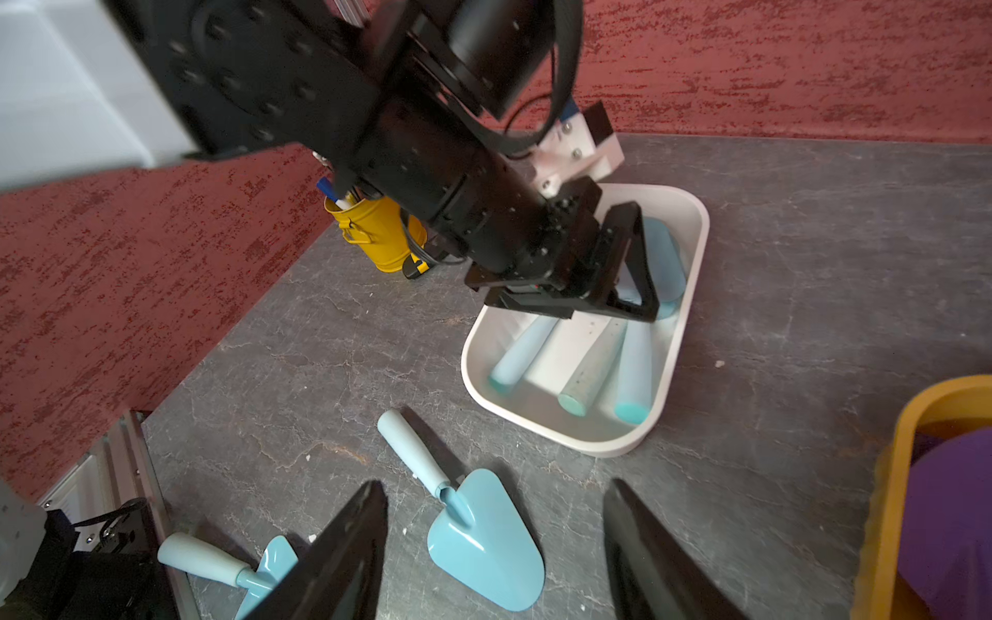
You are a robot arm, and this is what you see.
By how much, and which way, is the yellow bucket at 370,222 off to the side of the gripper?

15.7 centimeters to the left

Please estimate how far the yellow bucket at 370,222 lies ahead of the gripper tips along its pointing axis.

~38.1 centimeters

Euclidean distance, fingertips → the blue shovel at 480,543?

~20.4 centimeters

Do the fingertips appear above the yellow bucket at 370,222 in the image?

no

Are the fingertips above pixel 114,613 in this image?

yes

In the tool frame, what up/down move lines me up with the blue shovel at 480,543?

18.0 centimeters down

